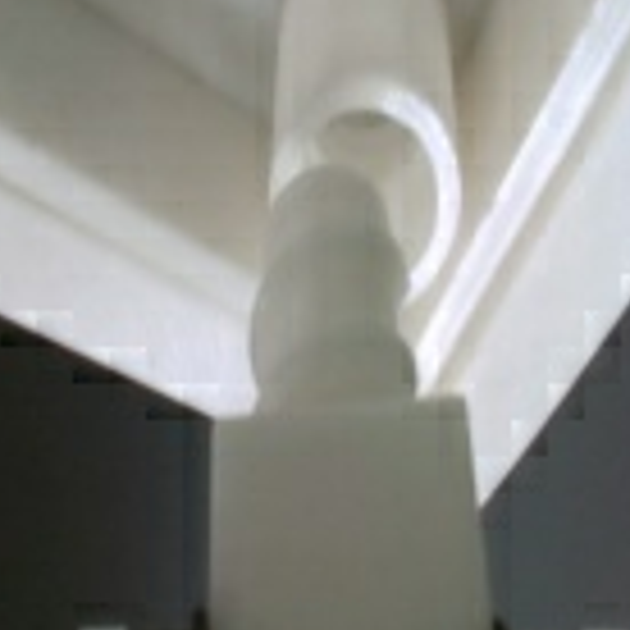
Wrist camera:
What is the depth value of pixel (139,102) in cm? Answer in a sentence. Pixel (139,102) appears at a camera distance of 13.6 centimetres.
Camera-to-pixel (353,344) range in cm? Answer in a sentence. Pixel (353,344) sits 8.6 centimetres from the camera.
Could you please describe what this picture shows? The picture is a blurry close-up of a pale object with a rounded, bulging upper part and a squared block below it, set in front of whitish angled surfaces, a bright curved rim and dark areas in the lower corners.
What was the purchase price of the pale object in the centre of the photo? The photo cannot show that.
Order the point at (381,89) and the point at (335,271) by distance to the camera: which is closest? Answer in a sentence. Of the point at (381,89) and the point at (335,271), nearest the camera position is the point at (335,271).
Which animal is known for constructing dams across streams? The beaver is known for constructing dams across streams.
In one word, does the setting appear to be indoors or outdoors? Indoors
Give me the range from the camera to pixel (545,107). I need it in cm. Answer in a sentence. Looking through the camera, pixel (545,107) is about 11.7 centimetres away.
